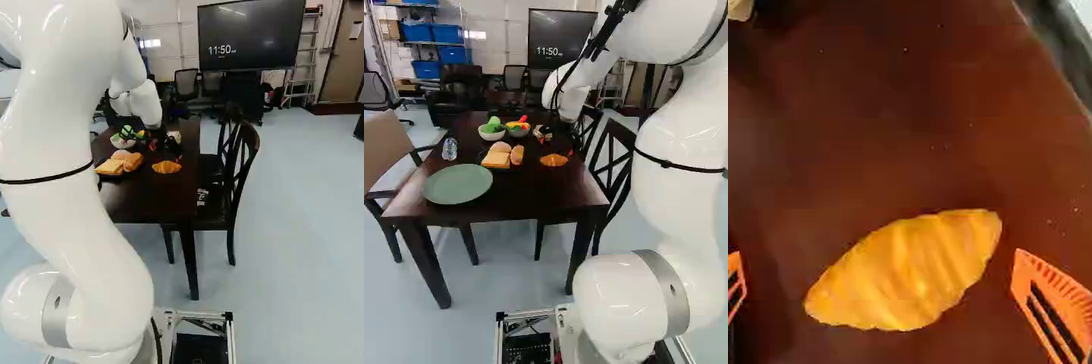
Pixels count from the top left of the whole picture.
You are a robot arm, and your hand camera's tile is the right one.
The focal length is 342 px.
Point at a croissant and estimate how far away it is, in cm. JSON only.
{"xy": [904, 273], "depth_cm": 20.9}
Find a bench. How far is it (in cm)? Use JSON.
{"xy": [880, 120], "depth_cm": 27.0}
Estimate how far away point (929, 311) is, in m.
0.21
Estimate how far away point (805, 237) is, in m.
0.28
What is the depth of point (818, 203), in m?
0.28
